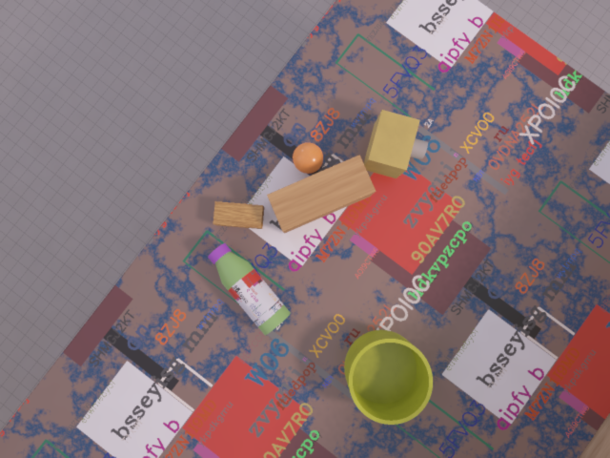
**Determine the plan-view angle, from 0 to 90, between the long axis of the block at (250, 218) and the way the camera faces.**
About 85°

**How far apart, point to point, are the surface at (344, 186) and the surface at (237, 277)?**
About 0.19m

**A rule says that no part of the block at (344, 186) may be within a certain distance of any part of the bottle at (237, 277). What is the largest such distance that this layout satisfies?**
About 0.06m

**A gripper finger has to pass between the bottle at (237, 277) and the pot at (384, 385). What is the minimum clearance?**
About 0.10m

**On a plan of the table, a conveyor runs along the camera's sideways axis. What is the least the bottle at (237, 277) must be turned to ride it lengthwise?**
About 50°

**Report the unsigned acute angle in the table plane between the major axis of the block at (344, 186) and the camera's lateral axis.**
About 23°

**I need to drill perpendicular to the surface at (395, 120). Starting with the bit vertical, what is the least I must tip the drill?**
About 0°

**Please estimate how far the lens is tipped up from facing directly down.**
About 4°

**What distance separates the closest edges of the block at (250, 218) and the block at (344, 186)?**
About 0.01m

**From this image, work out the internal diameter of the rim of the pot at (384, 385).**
About 0.10m

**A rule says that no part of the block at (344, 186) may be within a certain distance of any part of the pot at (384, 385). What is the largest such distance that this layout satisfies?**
About 0.18m

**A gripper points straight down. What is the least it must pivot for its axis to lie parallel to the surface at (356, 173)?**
About 90°

